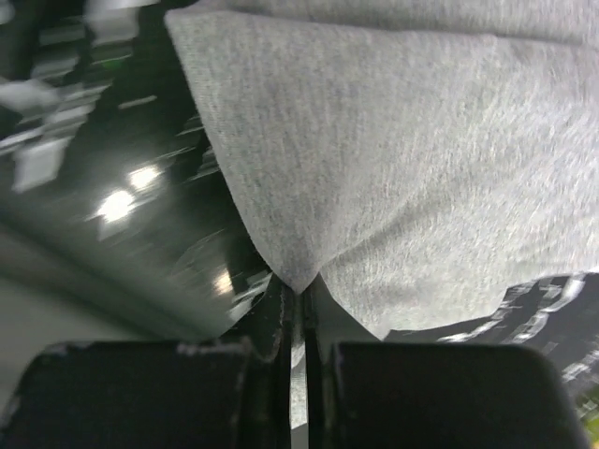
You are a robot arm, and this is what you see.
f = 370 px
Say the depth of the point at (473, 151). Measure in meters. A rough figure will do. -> about 0.18 meters
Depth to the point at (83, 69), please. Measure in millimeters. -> about 131 millimeters
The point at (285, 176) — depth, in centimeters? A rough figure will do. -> about 16 centimeters
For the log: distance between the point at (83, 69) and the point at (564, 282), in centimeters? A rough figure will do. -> about 34 centimeters
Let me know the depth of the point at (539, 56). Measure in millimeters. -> about 166 millimeters
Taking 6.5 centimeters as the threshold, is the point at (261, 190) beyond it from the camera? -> yes
